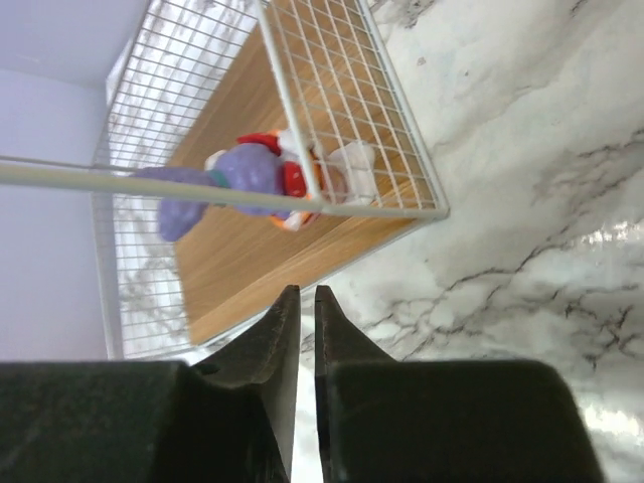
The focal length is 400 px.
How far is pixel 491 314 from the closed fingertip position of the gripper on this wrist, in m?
0.083

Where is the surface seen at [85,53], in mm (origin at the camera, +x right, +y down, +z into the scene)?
(-349, -276, 568)

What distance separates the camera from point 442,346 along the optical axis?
7.50 inches

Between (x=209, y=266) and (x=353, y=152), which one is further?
(x=209, y=266)

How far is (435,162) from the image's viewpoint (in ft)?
0.625

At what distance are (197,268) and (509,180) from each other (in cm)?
28.0

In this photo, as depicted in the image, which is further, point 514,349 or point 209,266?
point 209,266

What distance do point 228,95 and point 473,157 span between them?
8.40 inches

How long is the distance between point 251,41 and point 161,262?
289 mm

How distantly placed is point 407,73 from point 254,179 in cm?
10.0

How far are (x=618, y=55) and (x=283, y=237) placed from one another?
19.1 cm

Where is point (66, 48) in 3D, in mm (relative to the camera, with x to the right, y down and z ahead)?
(-364, -275, 550)

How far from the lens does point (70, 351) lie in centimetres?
58.6

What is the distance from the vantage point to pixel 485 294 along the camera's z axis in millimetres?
174

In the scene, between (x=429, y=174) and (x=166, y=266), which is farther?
(x=166, y=266)

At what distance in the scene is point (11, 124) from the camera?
1.885 ft

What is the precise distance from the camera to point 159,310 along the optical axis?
484 millimetres

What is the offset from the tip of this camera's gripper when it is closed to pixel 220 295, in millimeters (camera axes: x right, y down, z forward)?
(-81, 23, 180)

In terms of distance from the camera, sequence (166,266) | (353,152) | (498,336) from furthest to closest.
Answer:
(166,266) → (353,152) → (498,336)

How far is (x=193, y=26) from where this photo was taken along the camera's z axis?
0.389 meters

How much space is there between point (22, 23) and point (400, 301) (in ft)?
1.956

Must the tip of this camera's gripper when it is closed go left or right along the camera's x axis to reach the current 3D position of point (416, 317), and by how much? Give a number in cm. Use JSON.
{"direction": "right", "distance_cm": 5.3}

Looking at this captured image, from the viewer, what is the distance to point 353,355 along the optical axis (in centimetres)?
8.3

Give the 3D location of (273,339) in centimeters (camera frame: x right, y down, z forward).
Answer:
(-1.4, 2.5, 10.5)

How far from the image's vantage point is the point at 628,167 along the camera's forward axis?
134 millimetres

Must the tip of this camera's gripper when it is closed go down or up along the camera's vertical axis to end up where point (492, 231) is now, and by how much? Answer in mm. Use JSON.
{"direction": "up", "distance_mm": 25}

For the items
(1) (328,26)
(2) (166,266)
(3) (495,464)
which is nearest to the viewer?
(3) (495,464)
